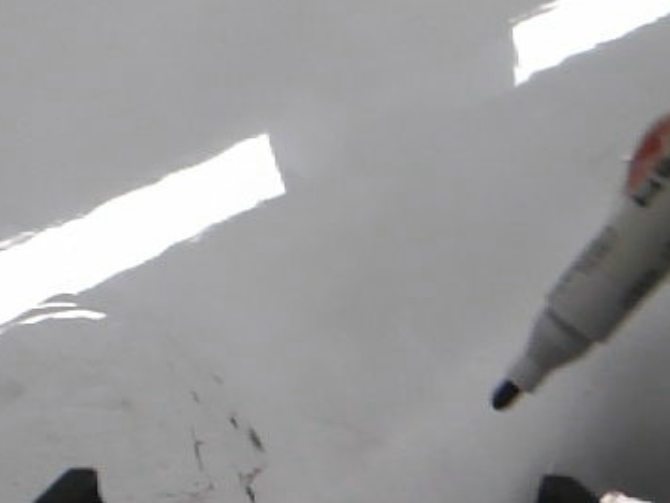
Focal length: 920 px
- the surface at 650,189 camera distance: 18.6 centimetres
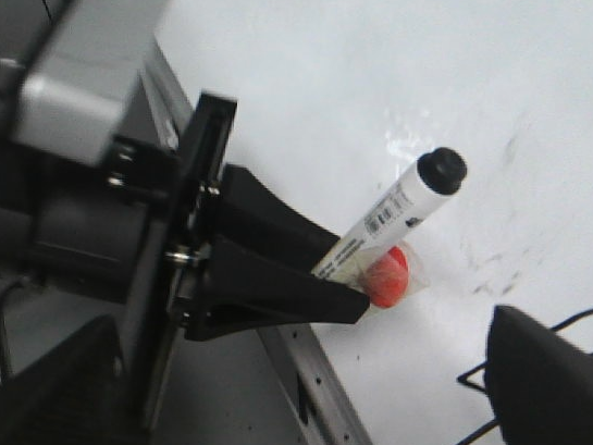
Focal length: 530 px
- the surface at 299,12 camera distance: 36.4 centimetres
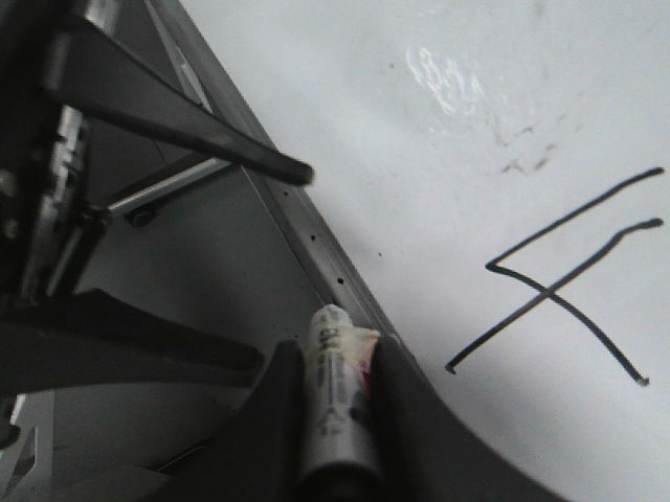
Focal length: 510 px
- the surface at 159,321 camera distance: 14.9 centimetres
